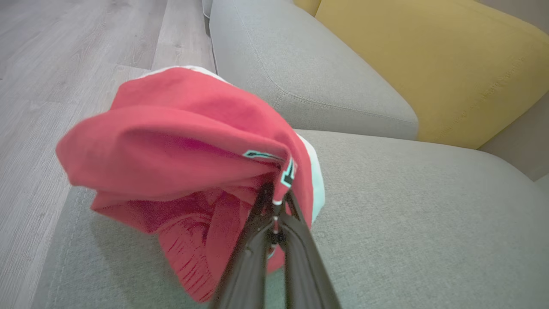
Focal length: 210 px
1. Say which is more distant from the camera: the point at 172,21 or the point at 337,251. Answer in a sentence.
That would be the point at 172,21.
2. Need depth of the point at 361,286 from the camera. (in centimetres) Tell me briefly.
Close to 18.3 centimetres.
3. Out of the point at 330,204 and the point at 479,112, which one is the farther away? Answer in a sentence.
The point at 479,112 lies farther out.
4. Let me know the depth of the point at 107,85. (in centimetres) Answer in a sentence.
I'd estimate 78.7 centimetres.
